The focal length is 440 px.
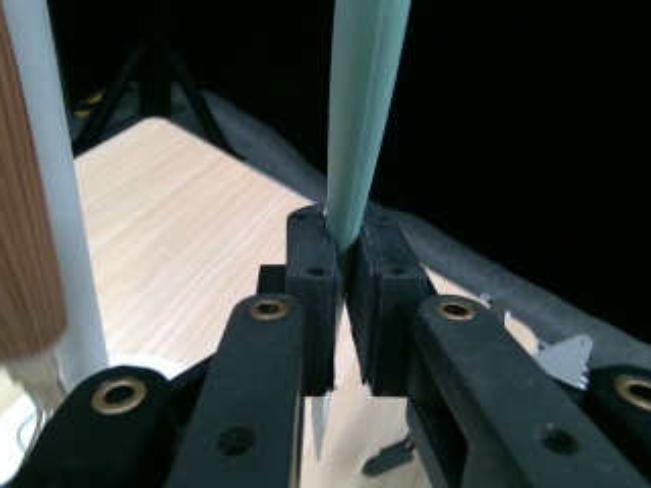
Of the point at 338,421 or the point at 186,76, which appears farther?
the point at 186,76

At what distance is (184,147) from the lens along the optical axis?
23.71 inches

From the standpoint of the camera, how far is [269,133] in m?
1.55

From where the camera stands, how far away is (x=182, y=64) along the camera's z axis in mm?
1387

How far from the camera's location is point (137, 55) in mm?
1343

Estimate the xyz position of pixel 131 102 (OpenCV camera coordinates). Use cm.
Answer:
(-71.3, -51.9, 158.9)

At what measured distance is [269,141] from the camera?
1.56 meters

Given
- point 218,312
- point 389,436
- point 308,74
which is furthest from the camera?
point 308,74

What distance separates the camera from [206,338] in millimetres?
431

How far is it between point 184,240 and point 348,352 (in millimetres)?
223

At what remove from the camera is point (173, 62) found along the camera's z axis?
1361 mm

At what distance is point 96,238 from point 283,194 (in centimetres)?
23.8

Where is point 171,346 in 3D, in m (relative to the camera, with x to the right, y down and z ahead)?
(-0.146, 0.098, 0.415)

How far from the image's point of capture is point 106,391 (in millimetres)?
59

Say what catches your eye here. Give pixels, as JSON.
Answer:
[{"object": "mint-green spatula handle", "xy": [363, 112]}]

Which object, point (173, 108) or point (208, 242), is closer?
point (208, 242)

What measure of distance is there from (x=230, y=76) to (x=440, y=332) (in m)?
1.57

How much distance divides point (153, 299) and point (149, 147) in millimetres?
242
